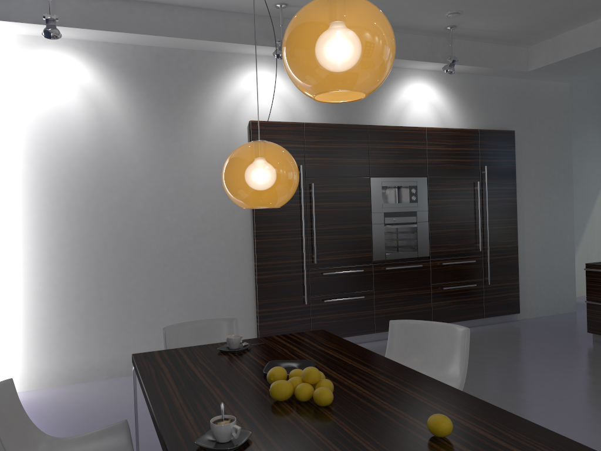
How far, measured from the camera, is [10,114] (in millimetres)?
4633

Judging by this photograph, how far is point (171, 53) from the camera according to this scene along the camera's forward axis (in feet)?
17.0

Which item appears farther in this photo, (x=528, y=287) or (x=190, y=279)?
(x=528, y=287)

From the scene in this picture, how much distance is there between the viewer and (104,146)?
16.2 ft

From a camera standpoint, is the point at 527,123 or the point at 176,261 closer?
the point at 176,261

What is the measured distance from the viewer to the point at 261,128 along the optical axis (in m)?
5.47

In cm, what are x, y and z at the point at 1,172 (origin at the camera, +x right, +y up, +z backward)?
(-265, 46, -461)

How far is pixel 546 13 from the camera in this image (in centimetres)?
544

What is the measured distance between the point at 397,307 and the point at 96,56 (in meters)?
4.16

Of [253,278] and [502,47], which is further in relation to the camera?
[502,47]

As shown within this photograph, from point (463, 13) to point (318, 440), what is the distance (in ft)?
16.3

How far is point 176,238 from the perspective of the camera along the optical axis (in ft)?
17.1

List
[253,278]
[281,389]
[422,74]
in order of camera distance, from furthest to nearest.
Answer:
1. [422,74]
2. [253,278]
3. [281,389]

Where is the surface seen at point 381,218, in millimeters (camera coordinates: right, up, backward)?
(935, 85, -6029)

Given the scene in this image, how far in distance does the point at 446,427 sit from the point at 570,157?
678cm

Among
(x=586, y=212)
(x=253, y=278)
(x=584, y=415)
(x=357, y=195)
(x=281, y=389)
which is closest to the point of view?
(x=281, y=389)

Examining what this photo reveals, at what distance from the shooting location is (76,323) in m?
4.84

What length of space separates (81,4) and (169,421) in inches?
161

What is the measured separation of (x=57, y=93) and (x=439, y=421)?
453cm

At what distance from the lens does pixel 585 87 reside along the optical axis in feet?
28.2

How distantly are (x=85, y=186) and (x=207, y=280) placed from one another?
4.85ft

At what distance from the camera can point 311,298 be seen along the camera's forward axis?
569 cm

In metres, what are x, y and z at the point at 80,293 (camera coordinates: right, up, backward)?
(-2.06, -0.64, -4.86)
